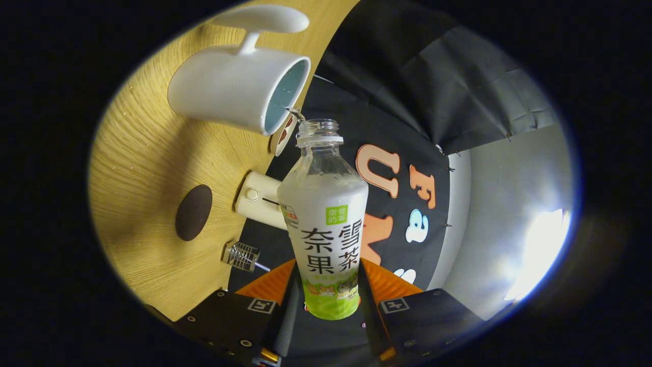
camera depth of the round button at (x=251, y=193) = 330 mm
pixel (x=328, y=263) vs the dark round coaster at (x=194, y=212) farther = the dark round coaster at (x=194, y=212)
the white cup at (x=239, y=89) camera depth = 61 mm
depth order the bottle at (x=326, y=214) vs pixel (x=252, y=184) - farther = pixel (x=252, y=184)
depth of pixel (x=428, y=124) = 1054 mm
greater camera distance (pixel (x=330, y=311), pixel (x=334, y=107)) = pixel (x=334, y=107)
direct distance the white cup at (x=239, y=89)–the dark round coaster at (x=194, y=212) = 197 mm
pixel (x=340, y=208) distance from lens = 84 mm
